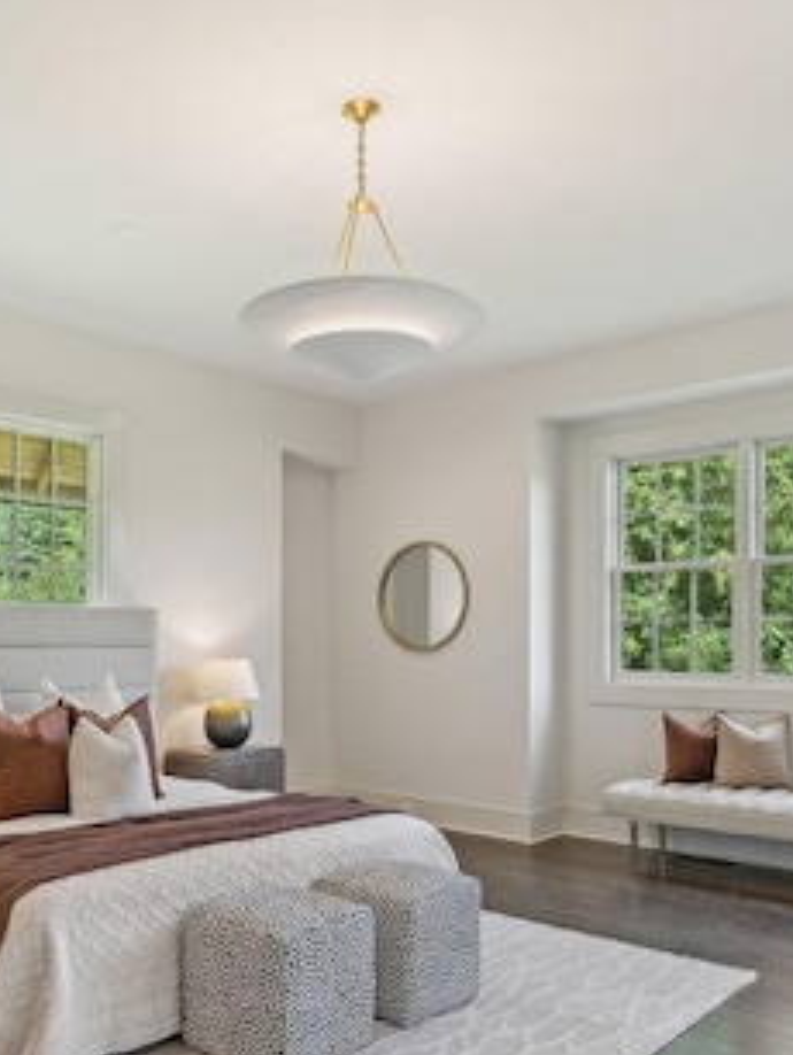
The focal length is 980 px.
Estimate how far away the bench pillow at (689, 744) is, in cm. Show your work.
Opposite edges: (670, 712), (670, 784)
Physical size ≈ 40.8 cm
Size in the image = 784 − 712 = 72 px
Distance from the camera = focal length × physical size ÷ size in the image = 980 × 40.8 ÷ 72 = 555.3 cm
